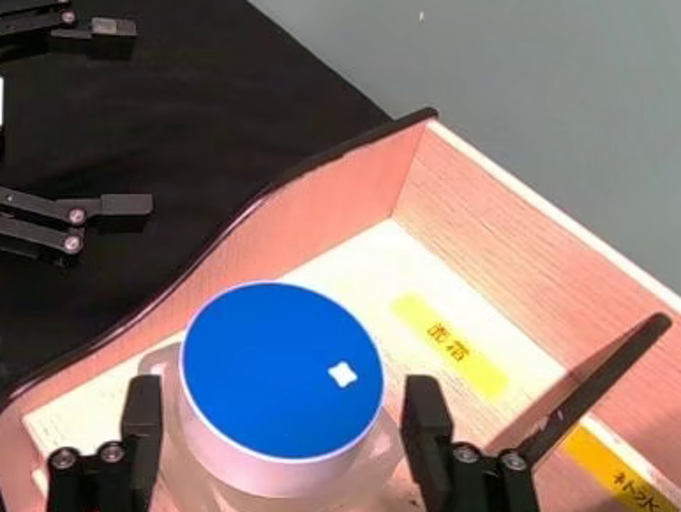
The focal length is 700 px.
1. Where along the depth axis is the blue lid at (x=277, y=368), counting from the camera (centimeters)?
Roughly 15.5 cm.
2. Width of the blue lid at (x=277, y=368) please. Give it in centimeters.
4.5 cm, roughly.
